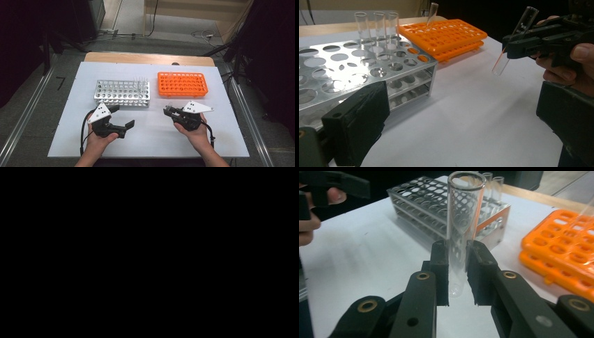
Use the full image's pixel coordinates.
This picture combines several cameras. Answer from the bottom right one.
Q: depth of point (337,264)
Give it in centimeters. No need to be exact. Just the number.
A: 28
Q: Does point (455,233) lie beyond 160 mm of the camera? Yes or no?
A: no
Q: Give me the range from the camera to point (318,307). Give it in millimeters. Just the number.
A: 222
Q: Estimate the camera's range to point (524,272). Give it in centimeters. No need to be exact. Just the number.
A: 23
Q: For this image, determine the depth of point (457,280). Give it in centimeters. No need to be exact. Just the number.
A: 10
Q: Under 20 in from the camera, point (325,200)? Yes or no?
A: yes
